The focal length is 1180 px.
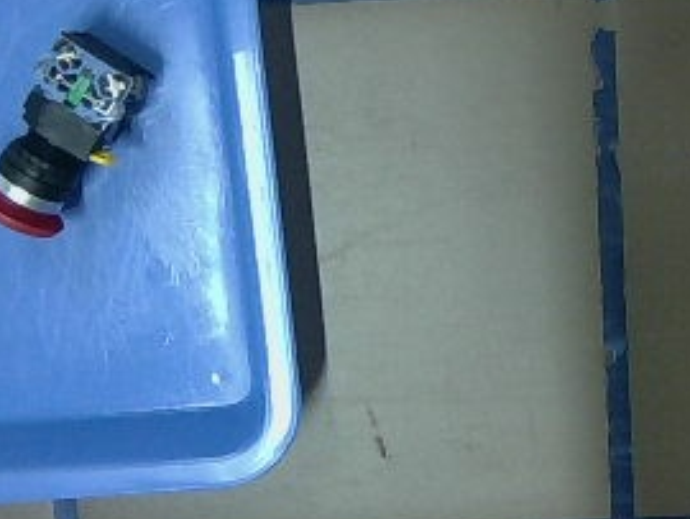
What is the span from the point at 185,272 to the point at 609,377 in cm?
18.1

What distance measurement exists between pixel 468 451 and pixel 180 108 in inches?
7.34

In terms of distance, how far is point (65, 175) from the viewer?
476 millimetres

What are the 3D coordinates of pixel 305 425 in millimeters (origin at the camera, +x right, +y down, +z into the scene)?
(-16, 70, 515)

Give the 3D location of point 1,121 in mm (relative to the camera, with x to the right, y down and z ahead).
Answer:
(-137, -56, 497)

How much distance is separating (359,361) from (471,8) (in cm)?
15.4

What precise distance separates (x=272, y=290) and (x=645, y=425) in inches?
6.57

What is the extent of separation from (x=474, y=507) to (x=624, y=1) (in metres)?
0.224

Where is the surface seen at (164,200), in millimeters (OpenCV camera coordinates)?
(-72, -24, 496)

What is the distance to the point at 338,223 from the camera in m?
0.491

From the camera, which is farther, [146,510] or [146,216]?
[146,510]

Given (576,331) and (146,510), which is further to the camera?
(146,510)

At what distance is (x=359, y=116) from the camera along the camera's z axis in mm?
478

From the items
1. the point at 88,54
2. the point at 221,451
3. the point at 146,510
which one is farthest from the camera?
the point at 146,510

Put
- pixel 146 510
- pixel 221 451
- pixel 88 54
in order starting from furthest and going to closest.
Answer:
1. pixel 146 510
2. pixel 221 451
3. pixel 88 54

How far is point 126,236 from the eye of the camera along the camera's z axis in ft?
1.647

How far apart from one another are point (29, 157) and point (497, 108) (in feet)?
0.593

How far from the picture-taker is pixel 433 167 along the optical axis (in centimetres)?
48.0

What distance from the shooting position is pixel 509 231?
0.482 metres

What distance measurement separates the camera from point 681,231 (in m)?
0.473

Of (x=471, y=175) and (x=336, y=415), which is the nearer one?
(x=471, y=175)

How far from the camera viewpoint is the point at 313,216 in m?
0.491

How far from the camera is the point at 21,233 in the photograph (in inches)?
19.99
